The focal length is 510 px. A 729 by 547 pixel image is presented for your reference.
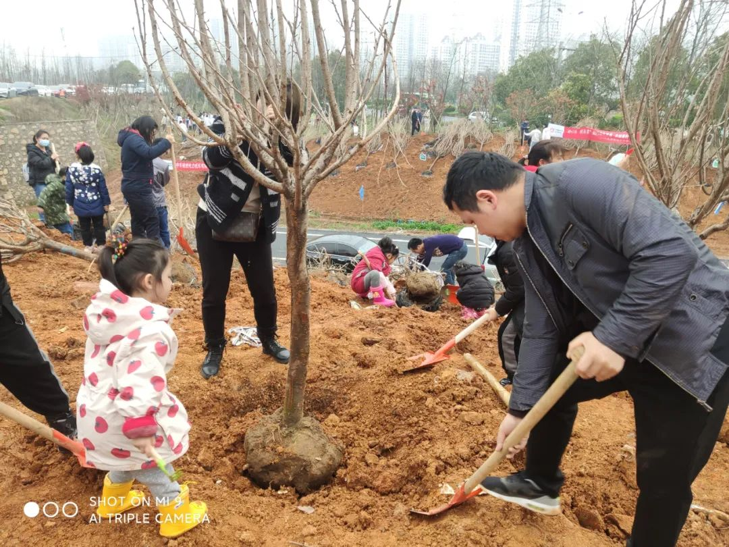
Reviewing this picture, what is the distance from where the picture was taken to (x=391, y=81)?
2255 cm

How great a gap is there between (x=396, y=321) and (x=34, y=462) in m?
2.99

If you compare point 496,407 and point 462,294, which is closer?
point 496,407

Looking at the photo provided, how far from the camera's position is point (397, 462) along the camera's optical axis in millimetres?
2650

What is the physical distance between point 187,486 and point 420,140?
21466 millimetres

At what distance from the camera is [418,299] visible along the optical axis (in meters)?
6.37

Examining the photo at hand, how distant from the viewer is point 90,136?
19.3 meters

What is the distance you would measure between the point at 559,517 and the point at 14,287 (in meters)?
5.20

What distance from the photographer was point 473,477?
6.63 feet

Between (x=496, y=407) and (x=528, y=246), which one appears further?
(x=496, y=407)

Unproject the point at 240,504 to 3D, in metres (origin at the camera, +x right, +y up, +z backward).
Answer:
(-0.55, -1.02, -2.24)

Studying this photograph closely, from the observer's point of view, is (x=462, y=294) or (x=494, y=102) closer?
(x=462, y=294)

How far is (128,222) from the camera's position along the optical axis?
8812 mm

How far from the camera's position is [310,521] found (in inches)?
85.5

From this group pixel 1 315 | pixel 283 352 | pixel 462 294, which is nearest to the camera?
pixel 1 315

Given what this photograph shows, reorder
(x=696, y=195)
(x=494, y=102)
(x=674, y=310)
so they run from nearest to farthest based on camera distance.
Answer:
(x=674, y=310), (x=696, y=195), (x=494, y=102)

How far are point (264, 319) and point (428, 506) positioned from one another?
1603mm

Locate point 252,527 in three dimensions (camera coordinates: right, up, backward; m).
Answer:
(-0.46, -1.05, -2.11)

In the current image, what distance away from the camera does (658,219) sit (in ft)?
4.50

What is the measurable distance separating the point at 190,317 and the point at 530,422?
372cm

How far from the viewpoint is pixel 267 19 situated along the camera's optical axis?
201cm

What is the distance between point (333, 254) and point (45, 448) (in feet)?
22.7

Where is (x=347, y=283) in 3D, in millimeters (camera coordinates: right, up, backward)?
(-270, -154, -7973)
